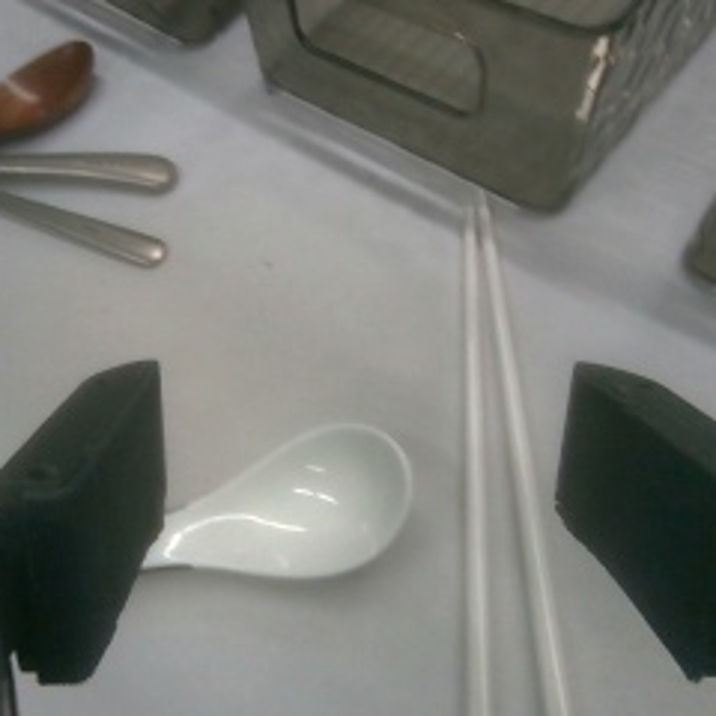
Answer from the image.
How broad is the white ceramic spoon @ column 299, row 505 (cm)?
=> 3.7 cm
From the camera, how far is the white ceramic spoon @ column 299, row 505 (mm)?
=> 190 mm
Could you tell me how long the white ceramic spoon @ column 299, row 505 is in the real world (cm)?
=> 7.0 cm
